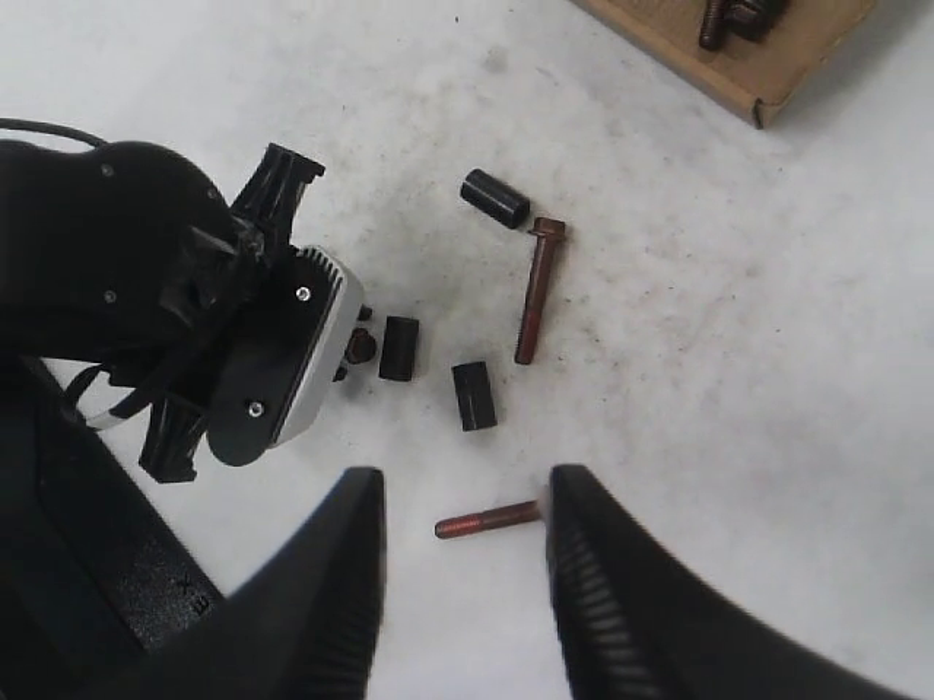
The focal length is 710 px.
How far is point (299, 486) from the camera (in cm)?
41.4
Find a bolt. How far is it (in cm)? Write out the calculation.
Location: (549, 229)
Endpoints: (533, 358), (549, 219)
Apparent size = √((549 − 533)² + (358 − 219)²) = 140 px
Actual size ≈ 7.0 cm
Distance from the camera = focal length × actual size / apparent size = 710 × 7.0 / 140 = 35.5 cm
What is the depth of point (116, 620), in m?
0.46
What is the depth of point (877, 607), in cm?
29.9
